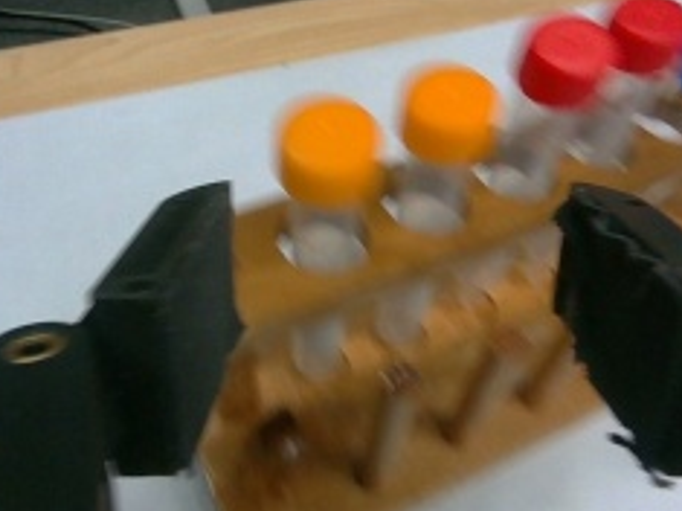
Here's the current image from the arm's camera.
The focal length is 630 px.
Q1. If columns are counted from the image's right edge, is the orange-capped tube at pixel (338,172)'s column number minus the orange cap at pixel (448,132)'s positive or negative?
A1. Positive

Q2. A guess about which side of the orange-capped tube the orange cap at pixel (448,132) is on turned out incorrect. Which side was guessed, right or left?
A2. Left

